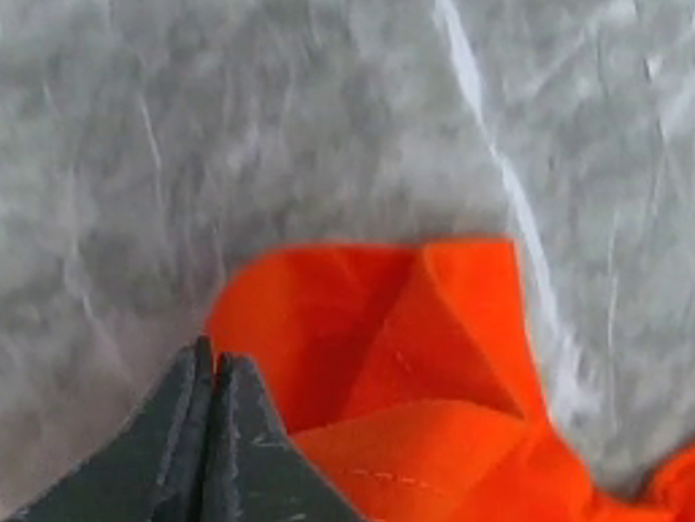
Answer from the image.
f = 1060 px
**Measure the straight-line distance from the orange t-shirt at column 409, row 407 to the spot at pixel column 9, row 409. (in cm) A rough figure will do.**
Roughly 8 centimeters.

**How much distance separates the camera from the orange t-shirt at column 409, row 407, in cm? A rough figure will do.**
Roughly 21 centimeters.

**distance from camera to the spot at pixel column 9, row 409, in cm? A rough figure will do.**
Roughly 20 centimeters.

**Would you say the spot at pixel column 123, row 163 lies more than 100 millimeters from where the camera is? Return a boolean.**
True

